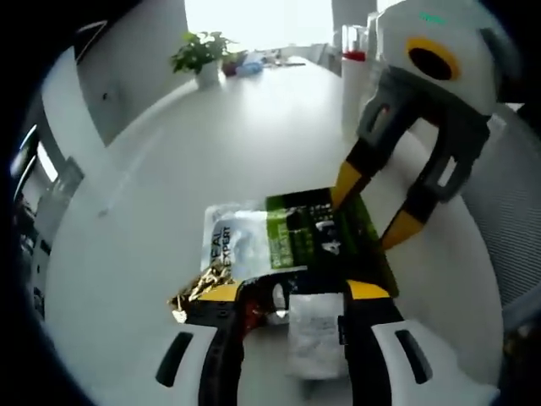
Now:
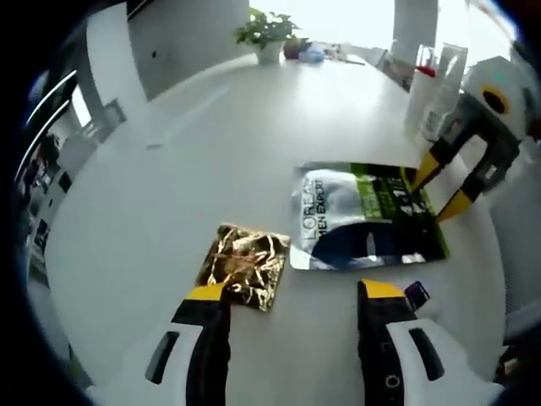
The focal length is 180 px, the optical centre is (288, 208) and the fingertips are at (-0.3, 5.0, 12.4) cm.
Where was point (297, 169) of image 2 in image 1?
[210, 216]
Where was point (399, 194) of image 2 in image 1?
[324, 226]
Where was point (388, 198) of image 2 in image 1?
[306, 236]
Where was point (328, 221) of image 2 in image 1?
[234, 276]
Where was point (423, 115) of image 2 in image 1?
[359, 111]
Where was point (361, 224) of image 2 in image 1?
[268, 277]
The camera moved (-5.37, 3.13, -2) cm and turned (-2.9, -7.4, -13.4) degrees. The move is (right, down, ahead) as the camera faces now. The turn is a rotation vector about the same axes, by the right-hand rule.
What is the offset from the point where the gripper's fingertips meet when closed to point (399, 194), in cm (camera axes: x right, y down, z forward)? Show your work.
Same point in image 1: (324, 226)
Lens distortion: too large to triangulate
Depth ≈ 16.1 cm
Right of the camera ≈ 11.5 cm
Down from the camera ≈ -1.5 cm
Offset = (right, down, depth) − fingertips = (11.5, -1.5, 16.1) − (-0.3, 5.0, 12.4) = (11.8, -6.5, 3.7) cm
Would the fingertips close on that exact spot? no
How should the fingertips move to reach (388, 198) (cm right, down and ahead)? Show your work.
Same point in image 1: (306, 236)
Lens distortion: too large to triangulate
Depth ≈ 15.8 cm
Right of the camera ≈ 9.9 cm
Down from the camera ≈ -1.0 cm
Offset = (right, down, depth) − fingertips = (9.9, -1.0, 15.8) − (-0.3, 5.0, 12.4) = (10.2, -6.0, 3.4) cm
Would the fingertips close on that exact spot? no
